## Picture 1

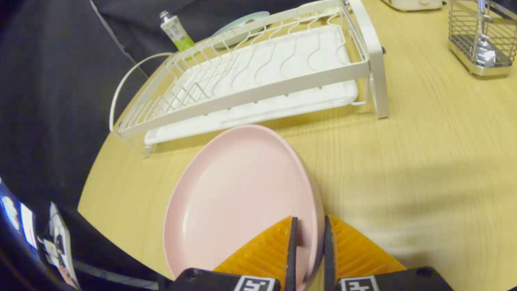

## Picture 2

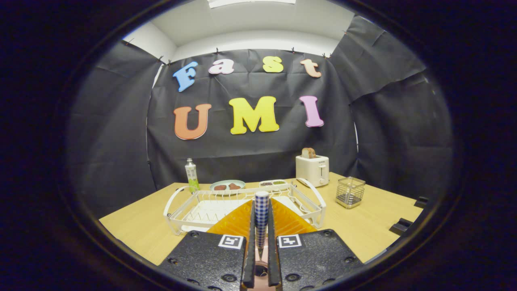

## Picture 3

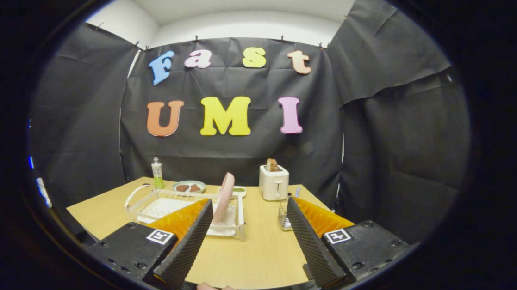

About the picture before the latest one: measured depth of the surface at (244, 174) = 34 inches
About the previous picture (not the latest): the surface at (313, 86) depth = 38 inches
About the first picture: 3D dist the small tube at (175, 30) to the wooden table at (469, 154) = 30 inches
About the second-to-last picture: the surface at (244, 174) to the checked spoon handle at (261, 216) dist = 31 inches
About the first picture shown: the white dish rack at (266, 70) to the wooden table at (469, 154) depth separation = 9 inches
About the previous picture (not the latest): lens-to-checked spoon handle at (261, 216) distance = 4 inches
